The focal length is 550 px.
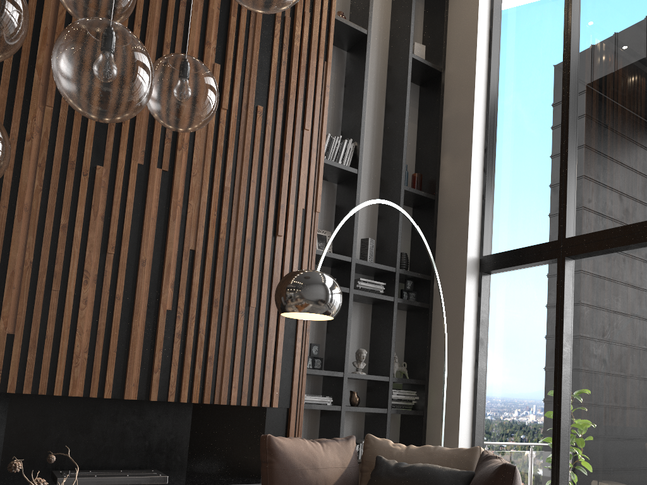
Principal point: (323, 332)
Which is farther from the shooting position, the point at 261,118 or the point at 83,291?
the point at 261,118

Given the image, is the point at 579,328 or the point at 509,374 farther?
the point at 509,374

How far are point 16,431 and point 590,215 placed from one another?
14.9ft

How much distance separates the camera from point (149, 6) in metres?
3.88

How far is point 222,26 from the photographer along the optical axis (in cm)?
420

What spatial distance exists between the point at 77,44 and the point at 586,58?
4.61m

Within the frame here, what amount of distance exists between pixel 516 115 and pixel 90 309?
4116 millimetres

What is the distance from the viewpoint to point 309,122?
4546 mm

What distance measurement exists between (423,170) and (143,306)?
3.34 m

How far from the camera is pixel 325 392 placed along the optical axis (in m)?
5.03

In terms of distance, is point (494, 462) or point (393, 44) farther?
point (393, 44)

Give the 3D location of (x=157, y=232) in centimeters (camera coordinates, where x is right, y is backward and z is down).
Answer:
(-116, -385, -70)

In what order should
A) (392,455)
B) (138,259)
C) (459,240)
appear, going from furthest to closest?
(459,240) > (138,259) > (392,455)

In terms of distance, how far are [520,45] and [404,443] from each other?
156 inches

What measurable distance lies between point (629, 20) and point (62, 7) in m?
4.15

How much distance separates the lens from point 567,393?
171 inches

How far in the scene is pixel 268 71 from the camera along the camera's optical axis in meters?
4.40

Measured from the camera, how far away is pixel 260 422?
424 centimetres

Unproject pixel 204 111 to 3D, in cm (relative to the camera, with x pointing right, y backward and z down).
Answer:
(-38, -177, -71)

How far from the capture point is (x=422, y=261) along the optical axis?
5557 millimetres

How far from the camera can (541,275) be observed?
4.71 meters

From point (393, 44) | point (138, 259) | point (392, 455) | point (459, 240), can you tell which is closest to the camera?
point (392, 455)

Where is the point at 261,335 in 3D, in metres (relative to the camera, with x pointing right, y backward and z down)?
(-0.47, -4.22, 0.02)
